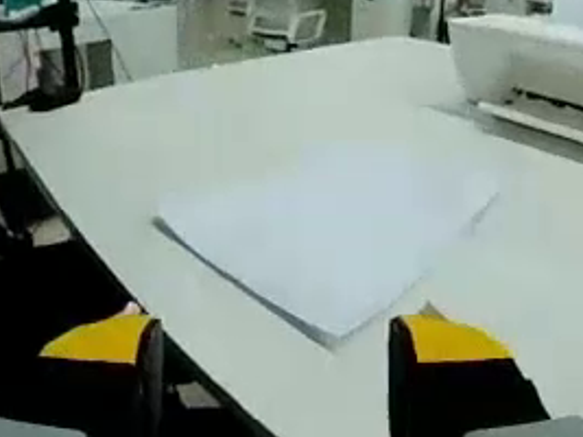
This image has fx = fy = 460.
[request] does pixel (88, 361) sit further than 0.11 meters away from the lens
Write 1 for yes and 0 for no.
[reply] 0
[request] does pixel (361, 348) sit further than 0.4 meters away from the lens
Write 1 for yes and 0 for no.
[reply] 0
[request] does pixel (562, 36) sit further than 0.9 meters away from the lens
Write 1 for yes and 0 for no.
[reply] 0
